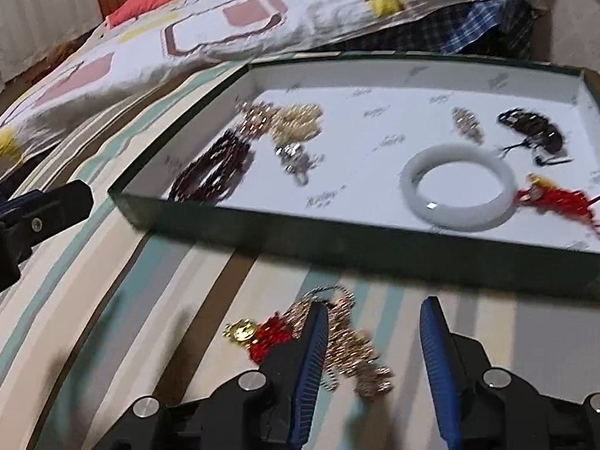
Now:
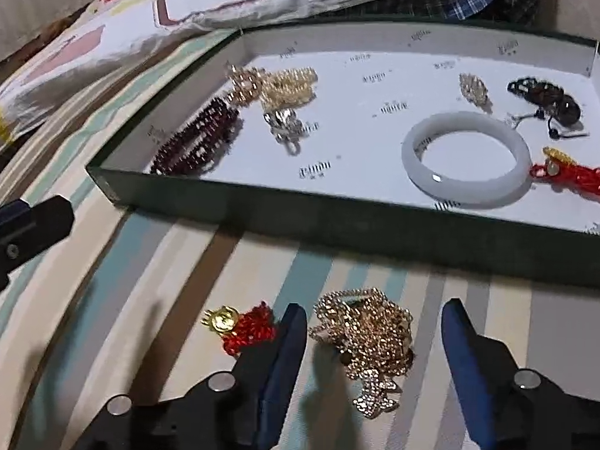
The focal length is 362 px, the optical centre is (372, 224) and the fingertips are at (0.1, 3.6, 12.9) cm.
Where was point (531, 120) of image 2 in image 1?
[518, 149]
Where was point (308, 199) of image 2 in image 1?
[317, 224]
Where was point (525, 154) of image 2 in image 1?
[511, 180]
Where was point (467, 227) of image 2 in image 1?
[458, 248]
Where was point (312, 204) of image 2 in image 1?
[321, 229]
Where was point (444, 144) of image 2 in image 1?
[438, 174]
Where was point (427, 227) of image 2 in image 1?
[422, 248]
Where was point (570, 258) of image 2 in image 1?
[549, 272]
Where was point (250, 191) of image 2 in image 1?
[264, 217]
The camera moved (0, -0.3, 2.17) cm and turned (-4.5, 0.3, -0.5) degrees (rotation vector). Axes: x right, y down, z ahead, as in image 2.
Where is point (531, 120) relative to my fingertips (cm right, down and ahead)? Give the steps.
In image 1: (518, 149)
Lens distortion: too large to triangulate
Estimated depth ~ 21.1 cm
Right of the camera ~ 10.3 cm
Down from the camera ~ -6.8 cm
Offset = (right, down, depth) - fingertips = (10.3, -6.8, 21.1) - (0.1, 3.6, 12.9) = (10.2, -10.4, 8.2) cm
Between the fingers? no
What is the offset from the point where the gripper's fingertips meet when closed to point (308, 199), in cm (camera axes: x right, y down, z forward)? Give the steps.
In image 1: (317, 224)
Lens distortion: small
Without the rotation = (317, 224) rotated by (4.5, -0.3, 0.5) degrees = (315, 195)
Shift in x = 315 - 308 = 7 px, too small to triangulate
Estimated depth ~ 13.7 cm
Right of the camera = (x - centre x) * depth / focal length = (308 - 372) * 13.7 / 362 = -2.4 cm
Down from the camera = (y - centre y) * depth / focal length = (199 - 224) * 13.7 / 362 = -0.9 cm
Offset = (right, down, depth) - fingertips = (-2.4, -0.9, 13.7) - (0.1, 3.6, 12.9) = (-2.5, -4.5, 0.8) cm
Between the fingers? no
